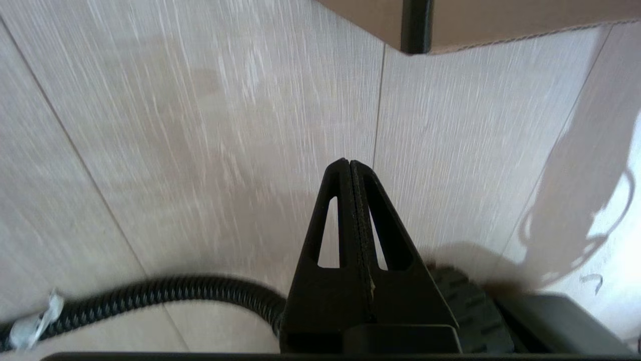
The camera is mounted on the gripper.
> Is pixel 419,216 in front of pixel 347,93, as seen from the camera? Reply YES or NO.
NO
> Measured from the camera, is pixel 96,237 farther than pixel 284,258? Reply YES or NO.
NO
> does the camera sit more than 430 mm from pixel 161,61
Reply YES or NO.
NO
